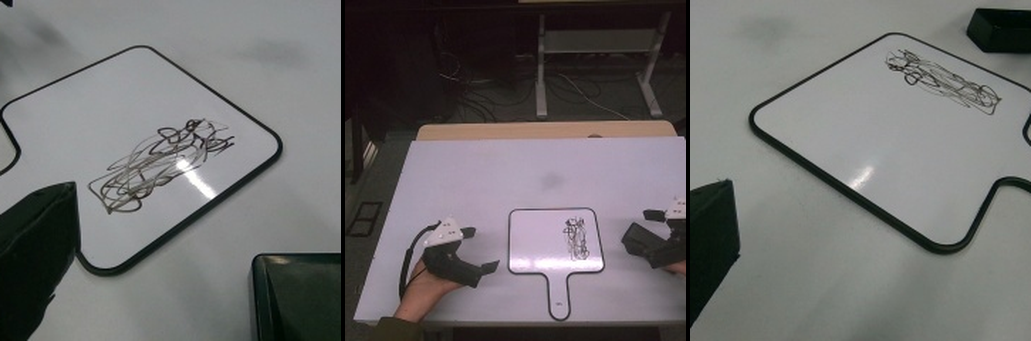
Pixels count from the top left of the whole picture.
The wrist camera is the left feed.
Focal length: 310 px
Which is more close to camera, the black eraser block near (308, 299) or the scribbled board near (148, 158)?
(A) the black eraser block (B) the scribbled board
A
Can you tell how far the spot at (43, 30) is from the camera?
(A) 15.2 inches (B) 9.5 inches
A
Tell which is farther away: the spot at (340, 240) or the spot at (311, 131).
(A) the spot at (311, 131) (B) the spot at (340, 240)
A
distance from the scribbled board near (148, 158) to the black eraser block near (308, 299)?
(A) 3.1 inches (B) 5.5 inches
B
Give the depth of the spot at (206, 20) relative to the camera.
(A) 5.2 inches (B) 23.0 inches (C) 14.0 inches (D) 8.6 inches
C
